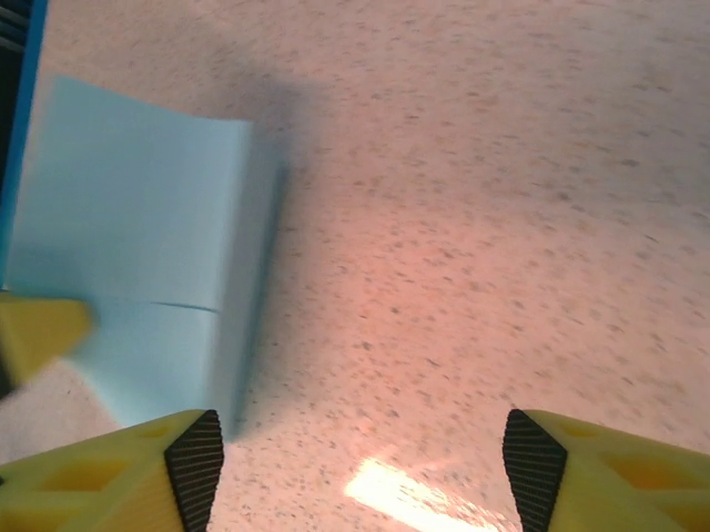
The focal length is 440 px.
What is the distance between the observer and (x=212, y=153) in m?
0.218

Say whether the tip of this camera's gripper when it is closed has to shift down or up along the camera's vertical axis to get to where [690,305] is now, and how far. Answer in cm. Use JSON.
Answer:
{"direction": "up", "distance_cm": 2.1}

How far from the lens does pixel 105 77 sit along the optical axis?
17.13 inches

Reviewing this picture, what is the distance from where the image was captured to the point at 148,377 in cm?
21.6

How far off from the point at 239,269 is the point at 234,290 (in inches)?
0.48

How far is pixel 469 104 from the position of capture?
22.1cm

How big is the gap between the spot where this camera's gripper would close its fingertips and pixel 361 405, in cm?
15.1

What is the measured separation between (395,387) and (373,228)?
3.44 inches

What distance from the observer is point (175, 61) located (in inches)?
14.53

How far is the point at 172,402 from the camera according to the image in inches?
8.64

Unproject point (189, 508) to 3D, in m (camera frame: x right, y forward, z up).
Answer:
(-0.031, 0.079, -0.044)

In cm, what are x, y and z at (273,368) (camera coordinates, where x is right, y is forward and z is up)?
(-5.3, 27.6, -6.2)

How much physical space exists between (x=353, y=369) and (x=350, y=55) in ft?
0.621

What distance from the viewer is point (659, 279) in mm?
171

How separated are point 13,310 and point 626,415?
0.243 m

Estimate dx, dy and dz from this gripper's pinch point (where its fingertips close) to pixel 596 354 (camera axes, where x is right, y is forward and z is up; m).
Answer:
(0.099, 0.087, 0.000)

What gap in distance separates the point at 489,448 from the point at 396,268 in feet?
0.325

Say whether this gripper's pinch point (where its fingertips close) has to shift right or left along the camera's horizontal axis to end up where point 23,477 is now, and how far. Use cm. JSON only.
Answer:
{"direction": "left", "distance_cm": 5.0}

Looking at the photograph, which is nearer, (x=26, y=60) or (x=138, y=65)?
(x=138, y=65)

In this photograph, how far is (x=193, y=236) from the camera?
8.45 inches

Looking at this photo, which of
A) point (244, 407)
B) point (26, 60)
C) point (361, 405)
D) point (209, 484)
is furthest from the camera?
point (26, 60)

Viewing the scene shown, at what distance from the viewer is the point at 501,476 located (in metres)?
0.196

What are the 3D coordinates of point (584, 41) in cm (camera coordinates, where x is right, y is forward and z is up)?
(10.3, 19.4, 10.3)

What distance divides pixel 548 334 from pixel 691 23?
0.451ft

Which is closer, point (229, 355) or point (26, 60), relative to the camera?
point (229, 355)

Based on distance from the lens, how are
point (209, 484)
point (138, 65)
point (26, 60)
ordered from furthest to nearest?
point (26, 60) → point (138, 65) → point (209, 484)
